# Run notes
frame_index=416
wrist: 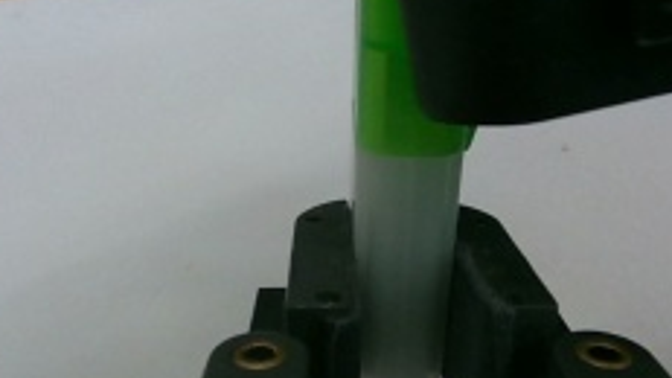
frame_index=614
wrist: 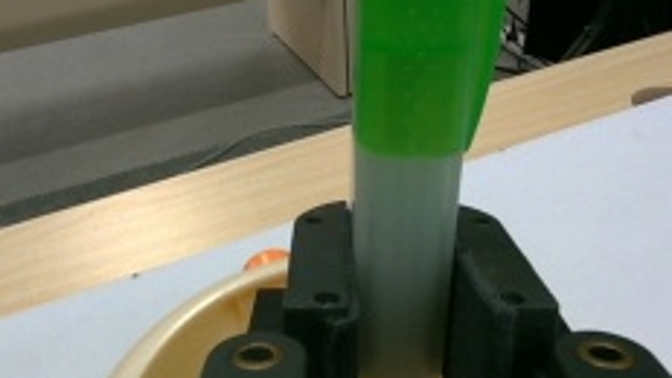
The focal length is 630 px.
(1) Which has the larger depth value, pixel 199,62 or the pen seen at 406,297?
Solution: pixel 199,62
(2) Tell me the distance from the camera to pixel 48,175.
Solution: approximately 1.704 metres
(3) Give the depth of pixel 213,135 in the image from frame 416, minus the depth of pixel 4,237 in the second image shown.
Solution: -0.052 metres
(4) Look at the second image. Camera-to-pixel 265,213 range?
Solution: approximately 0.352 metres
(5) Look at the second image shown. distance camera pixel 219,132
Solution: approximately 1.841 metres
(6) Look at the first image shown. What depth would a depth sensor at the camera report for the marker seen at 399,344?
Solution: approximately 0.090 metres
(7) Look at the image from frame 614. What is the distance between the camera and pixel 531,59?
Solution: approximately 1.727 metres
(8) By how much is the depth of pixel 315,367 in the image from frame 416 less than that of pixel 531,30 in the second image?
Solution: 1.444 metres
